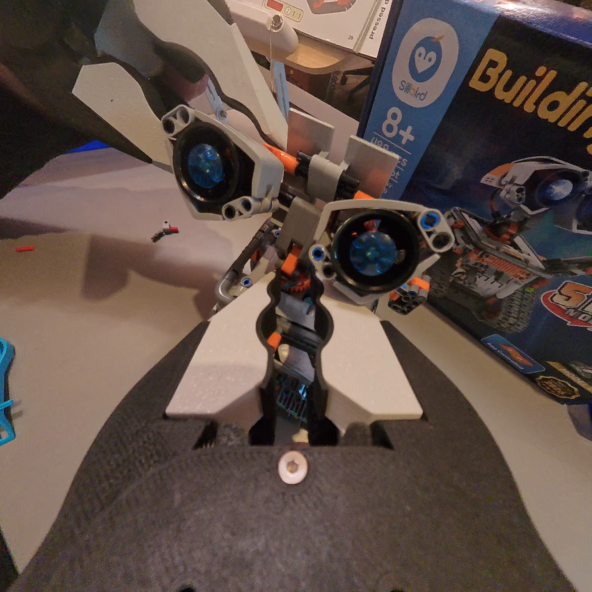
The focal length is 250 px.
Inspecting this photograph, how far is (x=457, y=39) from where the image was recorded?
15.2cm

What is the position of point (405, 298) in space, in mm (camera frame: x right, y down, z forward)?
(85, 2, 192)

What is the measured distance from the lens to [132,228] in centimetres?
31.7

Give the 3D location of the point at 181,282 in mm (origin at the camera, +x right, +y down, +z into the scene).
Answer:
(-132, -15, 287)

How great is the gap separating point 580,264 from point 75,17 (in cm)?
31.8

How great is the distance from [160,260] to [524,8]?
1.154 feet

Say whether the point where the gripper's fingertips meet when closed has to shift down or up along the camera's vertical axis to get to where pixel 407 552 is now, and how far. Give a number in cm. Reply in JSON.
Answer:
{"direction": "down", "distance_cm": 5.6}

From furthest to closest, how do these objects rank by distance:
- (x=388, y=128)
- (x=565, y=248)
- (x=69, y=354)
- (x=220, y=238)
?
1. (x=220, y=238)
2. (x=69, y=354)
3. (x=388, y=128)
4. (x=565, y=248)

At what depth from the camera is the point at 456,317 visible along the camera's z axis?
11.25 inches

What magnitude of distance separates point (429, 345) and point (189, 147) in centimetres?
28.7

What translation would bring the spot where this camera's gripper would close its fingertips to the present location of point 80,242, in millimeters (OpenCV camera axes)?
(-260, -50, 147)

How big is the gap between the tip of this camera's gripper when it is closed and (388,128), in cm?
16.1

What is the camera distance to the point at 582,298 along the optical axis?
186 mm

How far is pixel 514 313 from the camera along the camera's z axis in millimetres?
231

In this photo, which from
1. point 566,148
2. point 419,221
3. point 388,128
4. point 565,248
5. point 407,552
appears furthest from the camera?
point 388,128

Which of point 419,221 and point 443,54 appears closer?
point 419,221

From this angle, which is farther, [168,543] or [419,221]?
[419,221]

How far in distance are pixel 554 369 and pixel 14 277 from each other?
56.0 centimetres

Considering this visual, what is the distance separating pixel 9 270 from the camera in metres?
0.272

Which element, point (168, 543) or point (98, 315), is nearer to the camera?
point (168, 543)

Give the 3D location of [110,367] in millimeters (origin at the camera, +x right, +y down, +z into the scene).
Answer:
(-175, 68, 235)

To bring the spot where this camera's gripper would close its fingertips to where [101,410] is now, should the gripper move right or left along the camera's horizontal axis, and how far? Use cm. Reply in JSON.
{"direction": "left", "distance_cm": 17.0}

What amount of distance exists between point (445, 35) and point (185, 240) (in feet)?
0.981

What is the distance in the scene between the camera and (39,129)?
0.634ft

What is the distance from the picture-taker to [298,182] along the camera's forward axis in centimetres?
13.2

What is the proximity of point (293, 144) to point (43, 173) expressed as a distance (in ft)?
1.385

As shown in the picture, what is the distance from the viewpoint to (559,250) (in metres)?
0.179
